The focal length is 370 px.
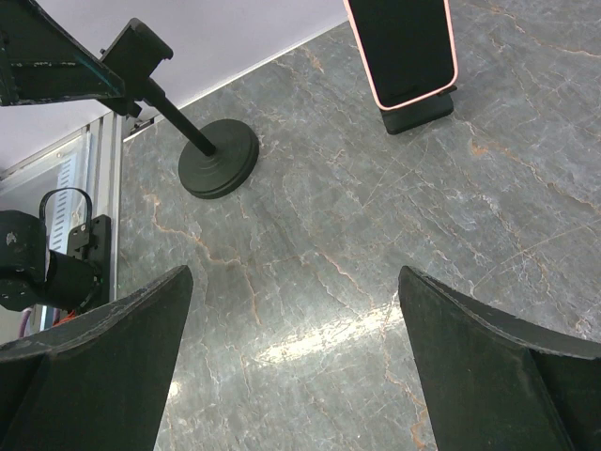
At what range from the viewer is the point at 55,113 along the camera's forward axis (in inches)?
23.73

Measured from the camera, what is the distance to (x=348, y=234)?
1.194 feet

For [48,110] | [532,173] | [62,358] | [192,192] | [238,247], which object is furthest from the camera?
[48,110]

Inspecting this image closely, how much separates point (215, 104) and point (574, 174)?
0.43 metres

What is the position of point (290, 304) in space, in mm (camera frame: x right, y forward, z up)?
(-8, 358, -76)

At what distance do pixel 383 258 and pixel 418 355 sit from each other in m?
0.22

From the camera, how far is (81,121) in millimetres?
627

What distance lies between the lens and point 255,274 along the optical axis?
386mm

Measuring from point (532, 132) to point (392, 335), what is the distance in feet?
0.74

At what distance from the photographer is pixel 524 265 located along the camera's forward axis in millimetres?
294

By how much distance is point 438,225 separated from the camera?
33.4cm

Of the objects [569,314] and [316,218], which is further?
[316,218]

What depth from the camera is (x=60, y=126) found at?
62.5 centimetres

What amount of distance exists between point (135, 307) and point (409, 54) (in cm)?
30.6

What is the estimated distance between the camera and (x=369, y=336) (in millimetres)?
318

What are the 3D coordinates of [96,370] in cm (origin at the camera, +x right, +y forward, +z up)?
(-4.5, 8.1, -3.2)

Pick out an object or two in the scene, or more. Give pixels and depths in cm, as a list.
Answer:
- pink-cased phone (404, 48): 31.0 cm

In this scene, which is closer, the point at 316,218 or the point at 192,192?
the point at 316,218
